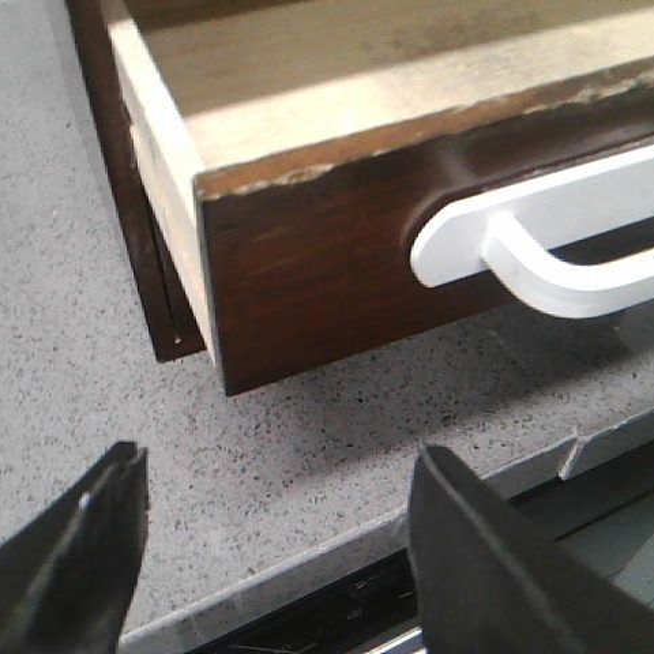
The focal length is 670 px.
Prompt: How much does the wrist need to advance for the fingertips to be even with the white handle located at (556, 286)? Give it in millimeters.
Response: 69 millimeters.

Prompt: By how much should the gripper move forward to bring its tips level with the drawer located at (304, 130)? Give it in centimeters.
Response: 20.6 centimeters.

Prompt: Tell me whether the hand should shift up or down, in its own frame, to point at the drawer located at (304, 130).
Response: Up.

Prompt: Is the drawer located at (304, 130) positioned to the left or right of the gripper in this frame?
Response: Right.

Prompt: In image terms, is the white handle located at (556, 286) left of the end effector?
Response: No.

